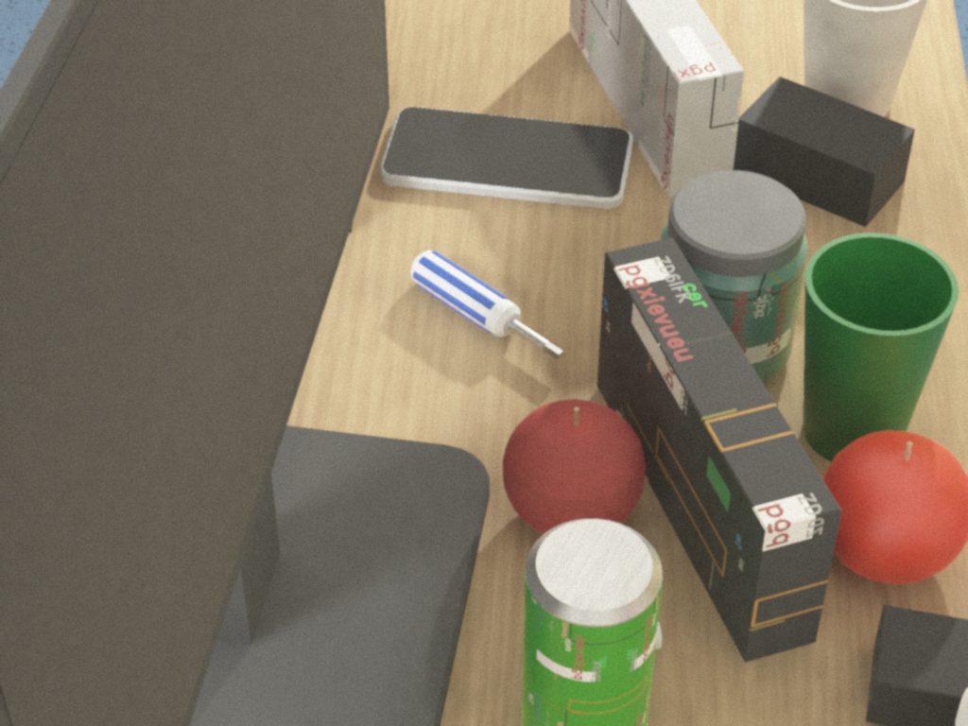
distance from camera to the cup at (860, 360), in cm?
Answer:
approx. 90.5 cm
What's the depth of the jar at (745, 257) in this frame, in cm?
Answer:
approx. 93.9 cm
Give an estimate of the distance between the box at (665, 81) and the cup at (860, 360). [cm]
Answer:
approx. 24.3 cm
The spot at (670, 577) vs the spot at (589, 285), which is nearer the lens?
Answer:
the spot at (670, 577)
